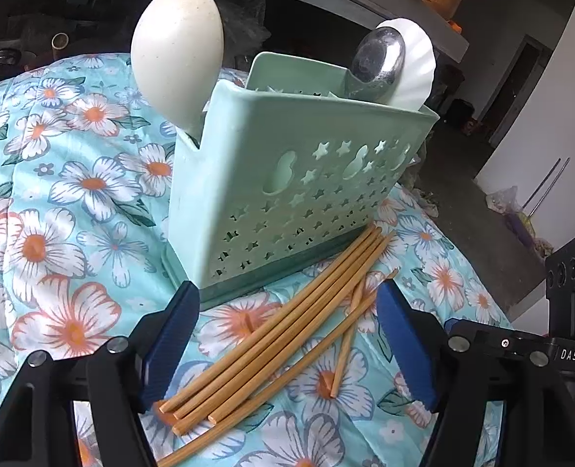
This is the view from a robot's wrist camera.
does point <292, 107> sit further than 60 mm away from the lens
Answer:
yep
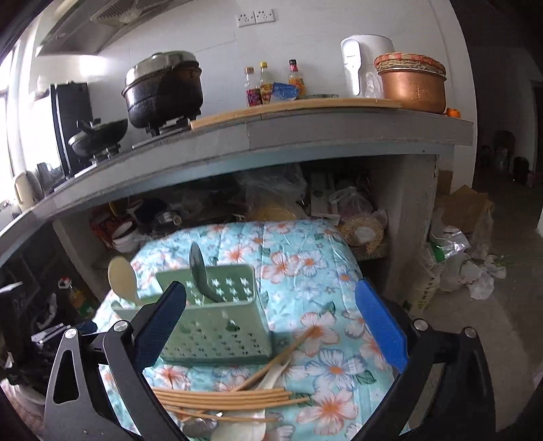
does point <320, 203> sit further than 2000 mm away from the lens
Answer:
nope
